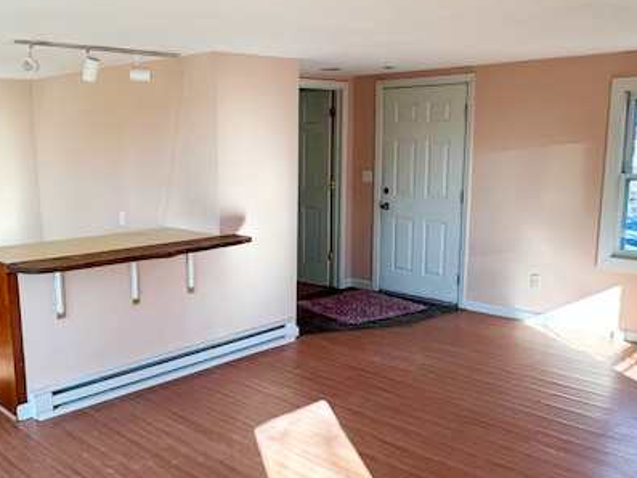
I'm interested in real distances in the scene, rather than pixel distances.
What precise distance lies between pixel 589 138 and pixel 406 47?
5.72ft

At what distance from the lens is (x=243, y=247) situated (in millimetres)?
4708

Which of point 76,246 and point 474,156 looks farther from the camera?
point 474,156

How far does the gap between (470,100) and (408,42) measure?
1801mm

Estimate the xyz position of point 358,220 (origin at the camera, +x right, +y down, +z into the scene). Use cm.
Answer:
(40, -19, 679)

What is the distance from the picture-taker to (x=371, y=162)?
659 centimetres

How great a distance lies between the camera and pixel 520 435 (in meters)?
3.56

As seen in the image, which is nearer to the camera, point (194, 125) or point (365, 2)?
point (365, 2)

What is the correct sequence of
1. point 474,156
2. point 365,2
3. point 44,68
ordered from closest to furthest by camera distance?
point 365,2 → point 44,68 → point 474,156

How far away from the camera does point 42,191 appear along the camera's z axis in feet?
20.0

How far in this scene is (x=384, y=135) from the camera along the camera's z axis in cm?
646

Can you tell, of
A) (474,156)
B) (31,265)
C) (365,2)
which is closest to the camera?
(365,2)

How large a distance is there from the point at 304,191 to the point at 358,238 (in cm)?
76

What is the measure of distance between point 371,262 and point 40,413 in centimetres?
385

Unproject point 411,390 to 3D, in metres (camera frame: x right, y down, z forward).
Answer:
(0.58, 0.96, 4.16)

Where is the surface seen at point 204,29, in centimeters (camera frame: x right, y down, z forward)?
(-61, -112, 347)

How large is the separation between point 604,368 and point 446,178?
7.22 feet

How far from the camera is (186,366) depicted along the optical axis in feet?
14.5

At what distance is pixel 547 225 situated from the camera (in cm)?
552

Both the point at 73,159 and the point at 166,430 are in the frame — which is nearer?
the point at 166,430

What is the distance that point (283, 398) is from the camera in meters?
4.00

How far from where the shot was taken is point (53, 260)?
3.56 m

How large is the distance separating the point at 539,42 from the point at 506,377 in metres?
2.19
